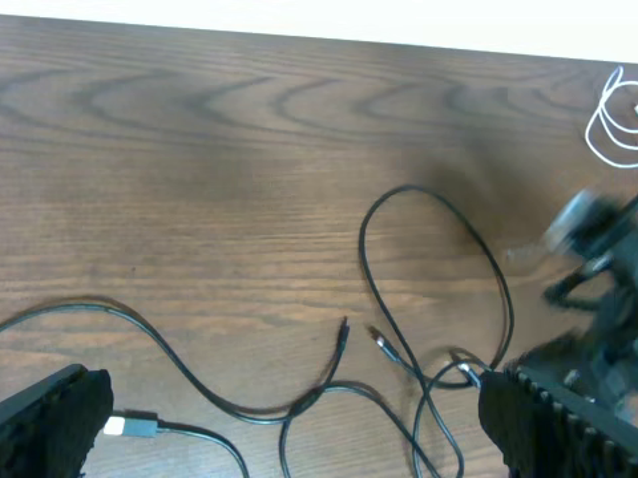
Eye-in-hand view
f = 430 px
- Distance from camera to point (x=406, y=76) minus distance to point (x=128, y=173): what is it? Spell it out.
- one hundred sixty-five millimetres
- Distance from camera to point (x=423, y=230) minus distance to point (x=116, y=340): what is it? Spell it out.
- one hundred forty-four millimetres
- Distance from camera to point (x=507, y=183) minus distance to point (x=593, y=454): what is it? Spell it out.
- five hundred nine millimetres
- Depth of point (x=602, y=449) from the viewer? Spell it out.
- sixty-five millimetres
